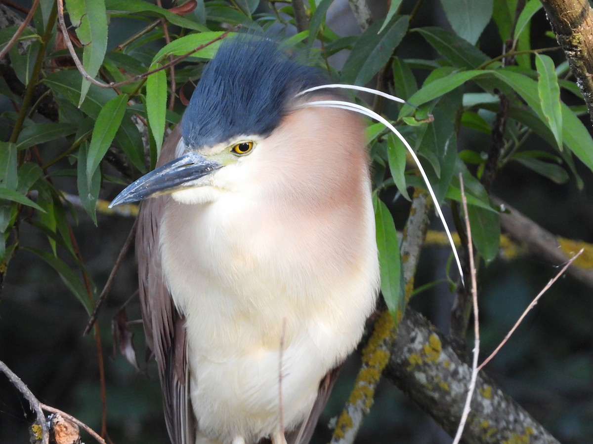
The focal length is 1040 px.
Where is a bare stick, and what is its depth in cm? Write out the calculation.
Pixel: (529, 308)
Edges: (478, 370), (581, 248)
Size in pixels = sqrt((581 - 478)**2 + (370 - 248)**2) = 160 px
Actual size ~ 9.0 cm
Depth = focal length * actual size / size in pixels = 1040 * 9.0 / 160 = 58.5 cm
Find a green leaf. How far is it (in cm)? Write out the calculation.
Pixel: (388, 258)
Edges: (375, 193), (397, 319)
Size in pixels = sqrt((397 - 375)**2 + (319 - 193)**2) = 128 px
Actual size ~ 8.9 cm
Depth = focal length * actual size / size in pixels = 1040 * 8.9 / 128 = 72.3 cm
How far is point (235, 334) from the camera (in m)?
0.70
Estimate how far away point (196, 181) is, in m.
0.63
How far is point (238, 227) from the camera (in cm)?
64.7
